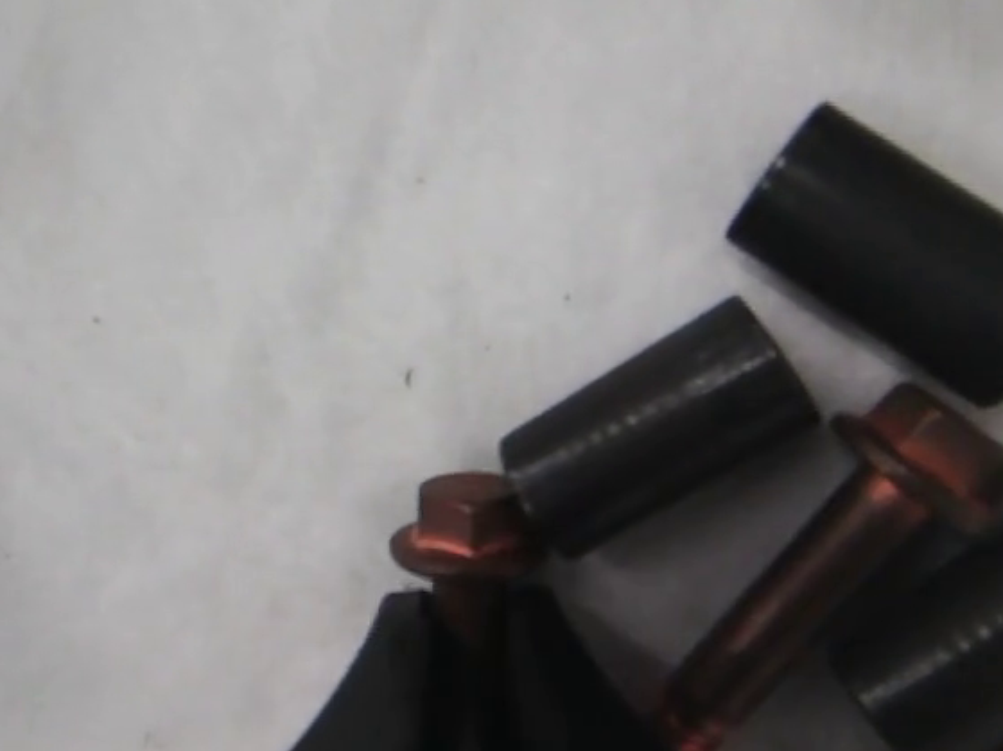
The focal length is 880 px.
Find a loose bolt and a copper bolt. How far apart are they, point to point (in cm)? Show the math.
Loose bolt: pixel (829, 567), depth ≈ 9.8 cm
Copper bolt: pixel (454, 527), depth ≈ 10.3 cm
Gap across the image ≈ 4.1 cm
Depth gap = 10.3 - 9.8 = 0.5 cm
Distance = √(gap across the image² + depth gap²) = √(4.1² + 0.5²) = 4.1 cm
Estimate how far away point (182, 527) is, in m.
0.130
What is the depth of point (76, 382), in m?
0.132
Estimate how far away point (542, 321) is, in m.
0.114
